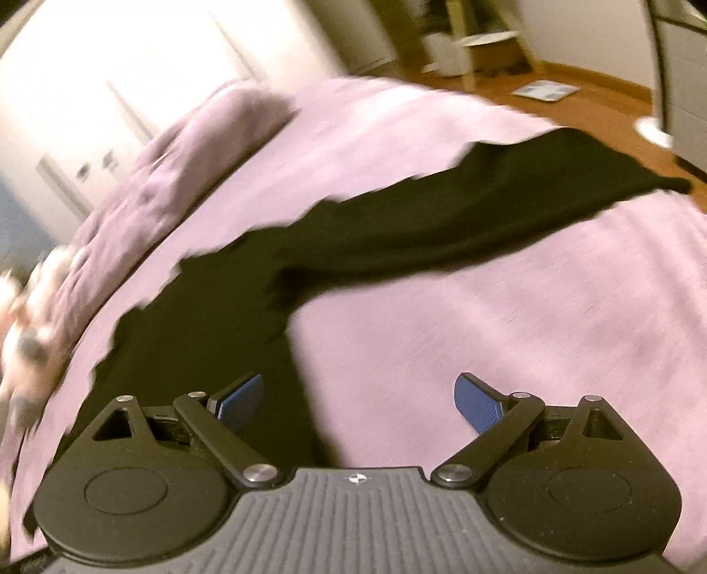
Find the depth of point (x=393, y=118). (Unit: m) Leave out the unit.
=> 0.432
Find the depth of point (x=310, y=292). (Unit: m) Leave out the unit.
=> 0.261
Find the depth of point (x=427, y=420). (Unit: m) Leave out the unit.
=> 0.149
Find the depth of point (x=358, y=387). (Unit: m) Leave out the unit.
=> 0.180
Find the depth of point (x=412, y=38). (Unit: m) Leave out the unit.
=> 2.521
Find the depth of point (x=443, y=42). (Unit: m) Leave out the unit.
=> 1.628
What's the 3D distance point (x=310, y=292) to point (x=393, y=118)? (Unit: m) Leave out the unit.
=> 0.323
Point (x=427, y=420) is how far from point (x=394, y=260)? (Unit: m) Leave out the unit.
=> 0.115
